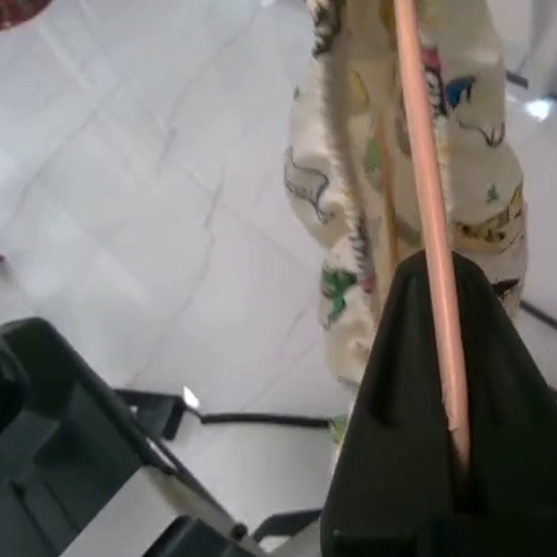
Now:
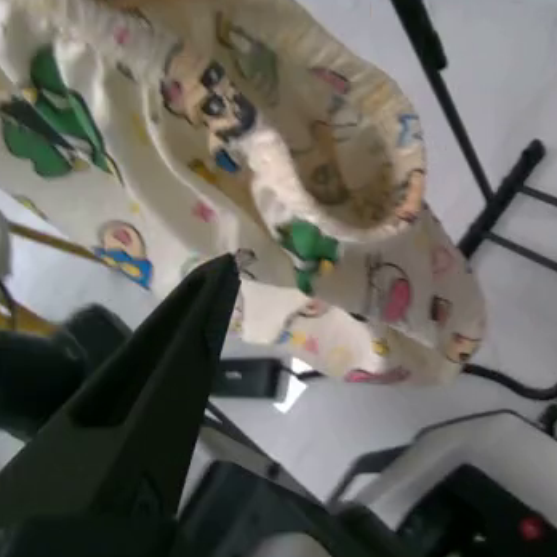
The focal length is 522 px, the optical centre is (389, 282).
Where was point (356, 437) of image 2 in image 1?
[260, 496]
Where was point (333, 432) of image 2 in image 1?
[236, 488]
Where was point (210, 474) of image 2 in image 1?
[175, 534]
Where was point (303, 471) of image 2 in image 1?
hidden
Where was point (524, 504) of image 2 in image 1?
out of view
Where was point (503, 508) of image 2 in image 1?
out of view
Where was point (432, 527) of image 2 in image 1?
out of view
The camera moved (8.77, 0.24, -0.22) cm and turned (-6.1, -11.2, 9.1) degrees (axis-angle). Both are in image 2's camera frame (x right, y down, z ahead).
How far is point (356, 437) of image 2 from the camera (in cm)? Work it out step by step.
Same point in image 1: (260, 496)
Lens distortion: small
With the camera's turn undone = (260, 496) rotated by (6.1, 11.2, -9.1) degrees = (396, 438)
Shift in x = 396 - 356 = 40 px
Pixels from centre = 396 - 389 = 7 px
Depth = (focal length · move right - pixels from centre · move ahead) / shift = (522 · 8.77 - 7 · (-0.22)) / 40 = (4577.94 - (-1.54)) / 40 = 4579.48 / 40 = 114.5 cm
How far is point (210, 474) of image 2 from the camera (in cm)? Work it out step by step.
Same point in image 1: (175, 534)
Lens distortion: small
With the camera's turn undone = (175, 534) rotated by (6.1, 11.2, -9.1) degrees = (327, 478)
Shift in x = 327 - 210 = 117 px
Pixels from centre = 327 - 389 = -62 px
Depth = (focal length · move right - pixels from centre · move ahead) / shift = (522 · 8.77 - (-62) · (-0.22)) / 117 = (4577.94 - 13.64) / 117 = 4564.3 / 117 = 39.0 cm
